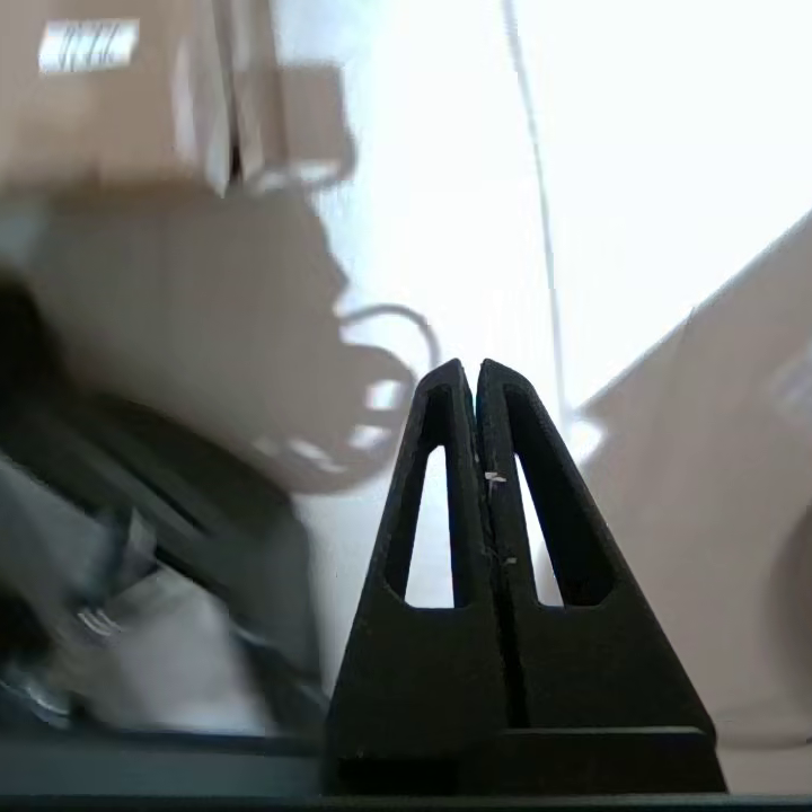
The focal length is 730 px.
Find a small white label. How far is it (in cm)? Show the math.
Location: (86, 46)
Opposite edges: (40, 47), (135, 45)
Size in the image = sqrt((135 - 40)**2 + (47 - 45)**2) = 95 px
Real size ~ 4.6 cm
Depth = focal length * real size / size in the image = 730 * 4.6 / 95 = 35.3 cm
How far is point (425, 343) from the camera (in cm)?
57.2
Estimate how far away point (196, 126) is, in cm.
35.6
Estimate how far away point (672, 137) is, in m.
0.50
